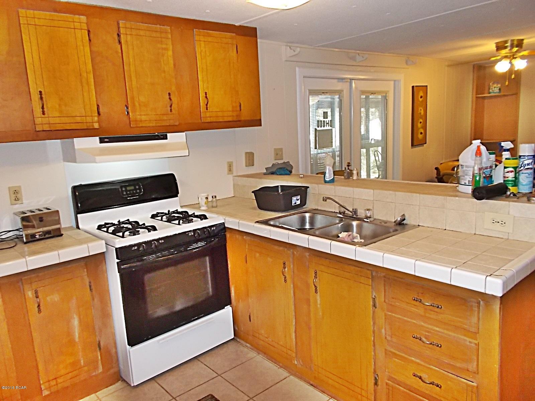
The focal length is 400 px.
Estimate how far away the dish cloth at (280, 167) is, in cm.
360.7
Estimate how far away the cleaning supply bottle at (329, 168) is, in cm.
291.2
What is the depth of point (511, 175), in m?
2.028
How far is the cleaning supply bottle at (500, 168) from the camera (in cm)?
227.4
